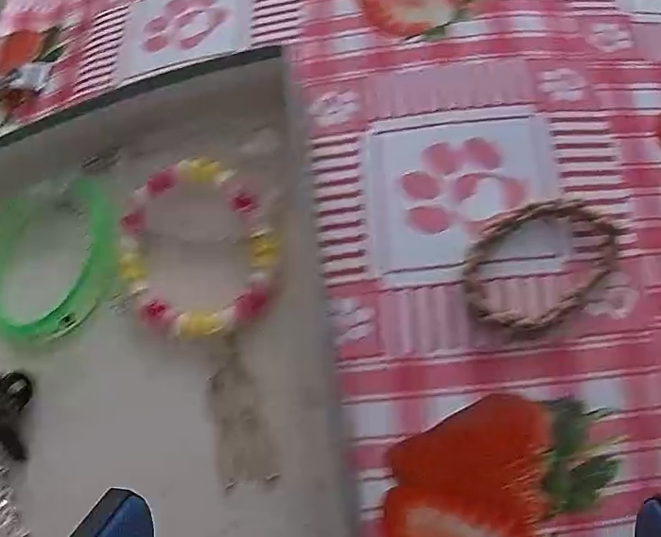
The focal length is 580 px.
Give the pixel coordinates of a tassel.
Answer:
[200, 250]

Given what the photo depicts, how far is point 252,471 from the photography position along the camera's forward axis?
19.6 centimetres

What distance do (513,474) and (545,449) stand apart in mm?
14

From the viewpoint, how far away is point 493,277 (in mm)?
206

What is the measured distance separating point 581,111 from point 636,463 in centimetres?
14.3

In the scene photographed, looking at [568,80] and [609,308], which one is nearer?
[609,308]

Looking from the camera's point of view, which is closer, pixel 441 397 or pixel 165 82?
pixel 441 397

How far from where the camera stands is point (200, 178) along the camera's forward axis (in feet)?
0.741

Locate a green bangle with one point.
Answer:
(40, 266)

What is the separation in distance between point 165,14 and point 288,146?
0.131 m

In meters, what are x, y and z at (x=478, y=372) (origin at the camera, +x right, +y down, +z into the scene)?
(0.051, 0.036, 0.196)

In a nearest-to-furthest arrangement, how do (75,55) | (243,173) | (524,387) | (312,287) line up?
(524,387) → (312,287) → (243,173) → (75,55)

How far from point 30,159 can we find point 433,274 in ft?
0.640

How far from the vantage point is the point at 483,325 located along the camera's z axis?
201mm

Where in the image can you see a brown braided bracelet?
[541,280]

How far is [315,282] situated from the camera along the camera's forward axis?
0.707ft

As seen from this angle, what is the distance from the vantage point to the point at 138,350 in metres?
0.220

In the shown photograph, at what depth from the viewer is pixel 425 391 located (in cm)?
19.8

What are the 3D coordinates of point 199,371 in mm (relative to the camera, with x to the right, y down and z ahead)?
(-50, 38, 212)

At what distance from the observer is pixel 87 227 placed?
0.245m
